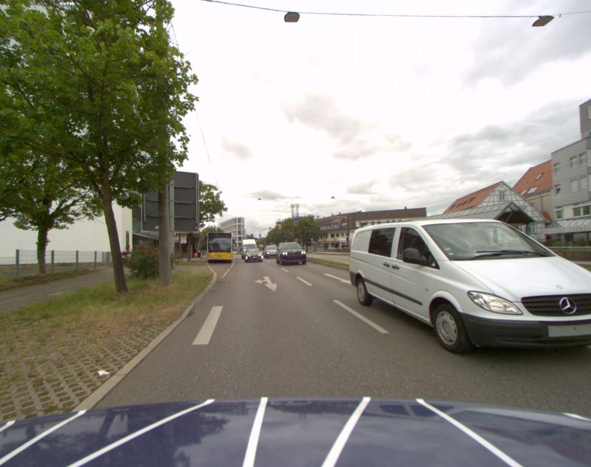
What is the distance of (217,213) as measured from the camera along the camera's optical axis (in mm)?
27228

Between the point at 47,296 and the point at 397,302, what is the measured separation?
10.4 metres

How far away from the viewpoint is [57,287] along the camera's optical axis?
1091cm

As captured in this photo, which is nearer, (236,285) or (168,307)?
(168,307)

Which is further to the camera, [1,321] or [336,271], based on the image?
[336,271]

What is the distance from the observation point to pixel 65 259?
2519 cm

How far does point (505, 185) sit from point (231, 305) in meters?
59.0

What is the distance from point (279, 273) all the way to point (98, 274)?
10300 millimetres

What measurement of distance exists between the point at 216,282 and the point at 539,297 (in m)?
10.8

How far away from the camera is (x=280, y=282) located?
518 inches

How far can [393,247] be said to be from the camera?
6252mm

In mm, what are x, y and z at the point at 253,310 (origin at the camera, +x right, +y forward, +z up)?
(-1126, 7670, -1979)

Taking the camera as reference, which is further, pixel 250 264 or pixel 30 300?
pixel 250 264

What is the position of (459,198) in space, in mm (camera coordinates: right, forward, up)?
(35636, 71713, 7532)

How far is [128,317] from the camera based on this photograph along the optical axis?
6153mm

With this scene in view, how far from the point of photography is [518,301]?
13.6 ft

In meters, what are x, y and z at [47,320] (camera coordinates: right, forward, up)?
(-5.36, 5.93, -1.87)

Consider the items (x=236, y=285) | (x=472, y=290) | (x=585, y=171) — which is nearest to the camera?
(x=472, y=290)

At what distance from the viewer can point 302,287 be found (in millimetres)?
11549

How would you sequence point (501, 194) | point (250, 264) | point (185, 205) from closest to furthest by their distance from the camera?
point (185, 205) < point (250, 264) < point (501, 194)

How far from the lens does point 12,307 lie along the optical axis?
724cm

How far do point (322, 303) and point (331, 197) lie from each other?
29958 millimetres

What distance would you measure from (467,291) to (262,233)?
6649 centimetres
